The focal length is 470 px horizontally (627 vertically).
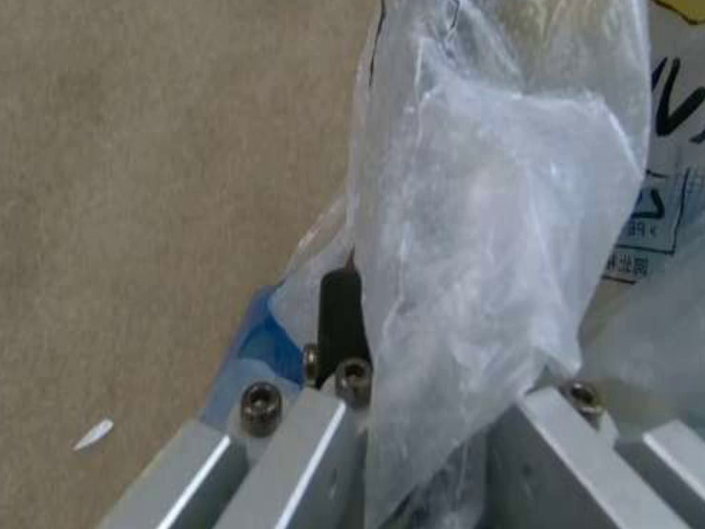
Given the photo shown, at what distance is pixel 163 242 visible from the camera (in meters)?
0.428

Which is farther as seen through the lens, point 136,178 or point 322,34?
point 322,34

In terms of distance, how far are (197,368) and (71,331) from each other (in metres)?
0.109

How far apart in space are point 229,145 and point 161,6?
167 millimetres

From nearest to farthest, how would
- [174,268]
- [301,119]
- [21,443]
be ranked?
[21,443], [174,268], [301,119]

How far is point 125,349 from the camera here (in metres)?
0.387

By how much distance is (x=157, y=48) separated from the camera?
1.657 ft

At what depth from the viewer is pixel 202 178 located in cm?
45.9

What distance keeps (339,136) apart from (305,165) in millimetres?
48

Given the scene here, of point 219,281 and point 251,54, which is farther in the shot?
point 251,54

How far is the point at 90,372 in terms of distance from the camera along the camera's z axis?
376mm

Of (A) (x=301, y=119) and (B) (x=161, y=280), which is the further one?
(A) (x=301, y=119)

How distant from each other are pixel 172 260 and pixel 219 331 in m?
0.069

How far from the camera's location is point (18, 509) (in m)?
0.338

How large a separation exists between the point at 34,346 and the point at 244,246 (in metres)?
0.185

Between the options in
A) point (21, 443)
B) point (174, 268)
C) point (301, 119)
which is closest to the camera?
point (21, 443)

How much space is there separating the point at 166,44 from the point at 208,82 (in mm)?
60

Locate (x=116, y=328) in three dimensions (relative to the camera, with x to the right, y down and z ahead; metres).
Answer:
(-0.202, 0.041, 0.391)

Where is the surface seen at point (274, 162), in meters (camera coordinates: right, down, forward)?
(-0.081, -0.079, 0.479)

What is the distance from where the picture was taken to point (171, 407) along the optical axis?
0.377 m

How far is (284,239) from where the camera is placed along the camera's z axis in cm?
45.2

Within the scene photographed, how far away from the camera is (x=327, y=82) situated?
0.528 m

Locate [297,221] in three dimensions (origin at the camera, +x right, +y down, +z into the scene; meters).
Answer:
(-0.054, -0.032, 0.462)
